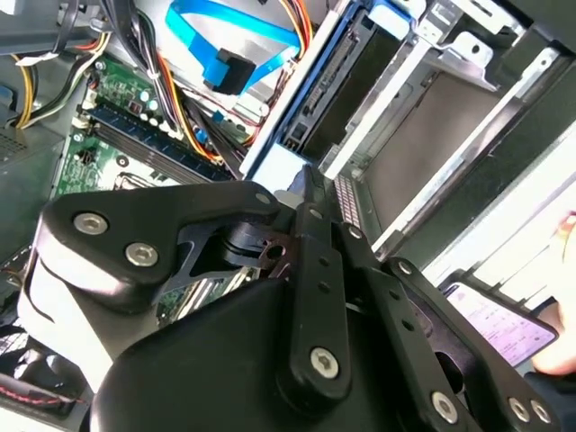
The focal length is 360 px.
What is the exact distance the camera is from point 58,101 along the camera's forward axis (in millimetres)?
306

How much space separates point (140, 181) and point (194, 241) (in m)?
0.273

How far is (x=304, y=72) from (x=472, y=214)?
3.98 inches

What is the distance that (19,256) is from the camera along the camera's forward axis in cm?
37.0

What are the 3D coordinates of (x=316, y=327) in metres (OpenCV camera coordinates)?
(0.006, 0.023, 0.073)

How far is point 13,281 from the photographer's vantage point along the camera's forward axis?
1.127ft

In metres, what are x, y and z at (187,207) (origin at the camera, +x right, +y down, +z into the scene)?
(-0.026, -0.002, 0.095)

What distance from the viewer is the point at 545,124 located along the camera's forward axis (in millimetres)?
141

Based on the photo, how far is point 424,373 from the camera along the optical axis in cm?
7.4

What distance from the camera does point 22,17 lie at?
0.656 feet

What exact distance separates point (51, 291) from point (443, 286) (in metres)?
0.389

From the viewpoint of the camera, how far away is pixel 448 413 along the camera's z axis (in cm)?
6.6

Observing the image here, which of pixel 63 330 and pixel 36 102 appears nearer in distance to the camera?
pixel 63 330

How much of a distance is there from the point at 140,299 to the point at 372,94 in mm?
134

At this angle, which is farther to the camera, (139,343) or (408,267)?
(408,267)

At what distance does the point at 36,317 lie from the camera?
0.082 metres

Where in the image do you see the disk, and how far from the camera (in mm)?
[315,90], 164 mm

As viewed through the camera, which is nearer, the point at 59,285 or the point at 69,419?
the point at 59,285
